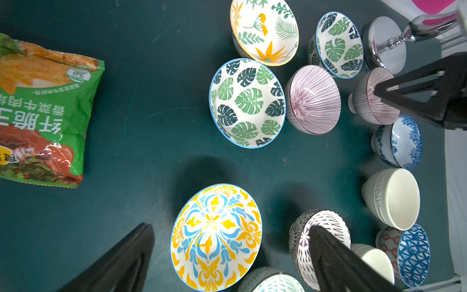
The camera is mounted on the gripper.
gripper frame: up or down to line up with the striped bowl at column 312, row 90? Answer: up
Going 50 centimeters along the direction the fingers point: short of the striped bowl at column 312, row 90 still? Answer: no
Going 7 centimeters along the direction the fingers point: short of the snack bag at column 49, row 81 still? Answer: yes
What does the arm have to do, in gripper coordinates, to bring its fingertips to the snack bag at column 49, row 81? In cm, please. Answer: 19.0 to the left, then 6.3 up, then 11.6 forward
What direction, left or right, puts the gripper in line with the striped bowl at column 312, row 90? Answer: right
